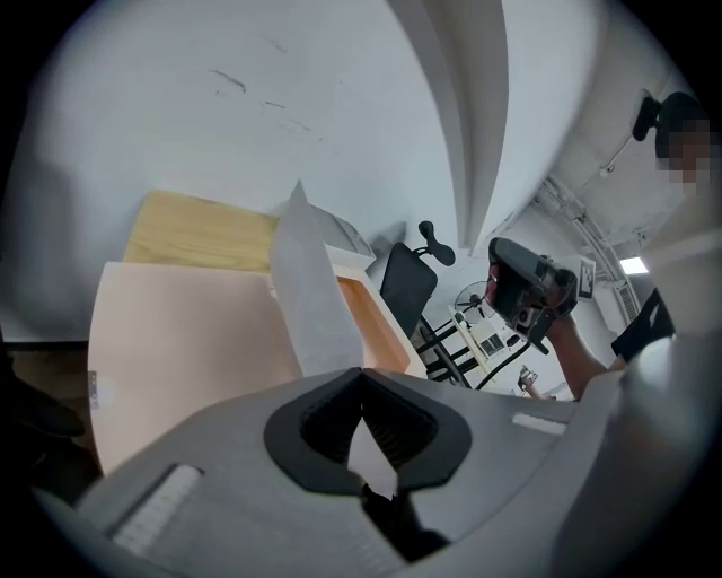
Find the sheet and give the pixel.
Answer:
(311, 299)

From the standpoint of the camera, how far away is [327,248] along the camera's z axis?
0.39m

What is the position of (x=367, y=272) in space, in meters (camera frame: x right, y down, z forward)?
(0.044, -0.104, 1.152)

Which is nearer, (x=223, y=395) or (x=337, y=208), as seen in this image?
(x=223, y=395)

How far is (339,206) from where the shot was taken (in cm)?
56.5

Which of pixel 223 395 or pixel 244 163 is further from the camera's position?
pixel 244 163

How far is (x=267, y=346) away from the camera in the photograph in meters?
0.23

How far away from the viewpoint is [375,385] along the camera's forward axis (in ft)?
0.28

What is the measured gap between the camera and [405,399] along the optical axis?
2.55 inches

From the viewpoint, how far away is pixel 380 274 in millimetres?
1327

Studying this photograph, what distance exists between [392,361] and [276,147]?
57.4 cm

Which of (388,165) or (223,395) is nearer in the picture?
(223,395)

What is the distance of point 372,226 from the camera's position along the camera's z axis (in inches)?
30.84

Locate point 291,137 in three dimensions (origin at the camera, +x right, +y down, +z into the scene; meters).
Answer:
(-0.159, -0.347, 0.300)

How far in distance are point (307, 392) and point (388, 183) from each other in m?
0.71

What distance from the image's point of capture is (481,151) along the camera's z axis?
593 millimetres

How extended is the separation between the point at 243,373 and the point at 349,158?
1.834 feet

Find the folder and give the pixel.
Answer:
[182, 338]

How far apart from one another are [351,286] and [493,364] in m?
2.08
